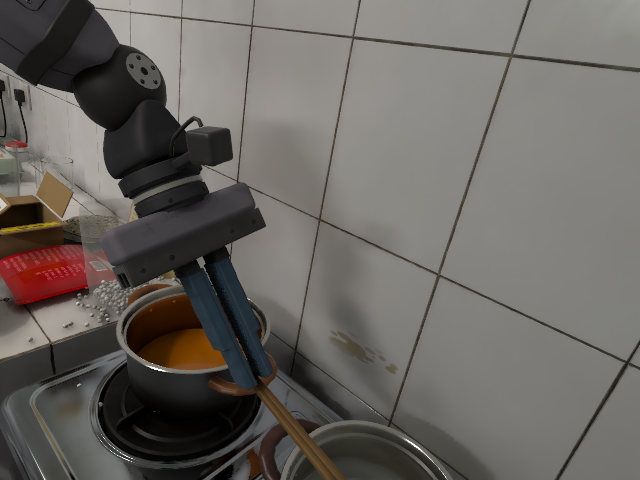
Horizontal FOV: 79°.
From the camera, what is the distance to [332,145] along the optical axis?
556 mm

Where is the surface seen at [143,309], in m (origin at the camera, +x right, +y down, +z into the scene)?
(-0.263, 0.103, 0.582)

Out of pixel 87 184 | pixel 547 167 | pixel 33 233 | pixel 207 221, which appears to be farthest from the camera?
pixel 87 184

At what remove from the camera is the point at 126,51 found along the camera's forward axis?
0.308 metres

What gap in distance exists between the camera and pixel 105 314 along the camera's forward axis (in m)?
0.678

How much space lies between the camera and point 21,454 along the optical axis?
46.5cm

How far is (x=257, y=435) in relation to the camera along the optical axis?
538 millimetres

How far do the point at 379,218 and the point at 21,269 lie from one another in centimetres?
66.3

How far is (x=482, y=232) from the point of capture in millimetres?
443

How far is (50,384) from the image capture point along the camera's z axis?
55.4 cm

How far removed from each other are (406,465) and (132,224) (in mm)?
382

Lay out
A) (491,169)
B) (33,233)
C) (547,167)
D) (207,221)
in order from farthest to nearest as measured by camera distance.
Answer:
(33,233)
(491,169)
(547,167)
(207,221)

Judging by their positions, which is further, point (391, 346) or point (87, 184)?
point (87, 184)

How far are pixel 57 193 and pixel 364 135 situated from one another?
71.8 centimetres

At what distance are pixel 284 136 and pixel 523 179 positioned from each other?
0.352 meters

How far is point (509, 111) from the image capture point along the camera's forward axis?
402 millimetres

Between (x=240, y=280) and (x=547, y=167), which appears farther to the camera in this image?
(x=240, y=280)

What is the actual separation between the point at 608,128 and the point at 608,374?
23.9 centimetres

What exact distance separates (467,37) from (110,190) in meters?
0.988

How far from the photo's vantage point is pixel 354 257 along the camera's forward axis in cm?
56.9

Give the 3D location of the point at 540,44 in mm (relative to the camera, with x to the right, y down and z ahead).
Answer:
(211, -187, 373)

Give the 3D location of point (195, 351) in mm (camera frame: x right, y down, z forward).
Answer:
(-196, 176, 617)

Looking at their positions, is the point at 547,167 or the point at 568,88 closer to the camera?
the point at 568,88
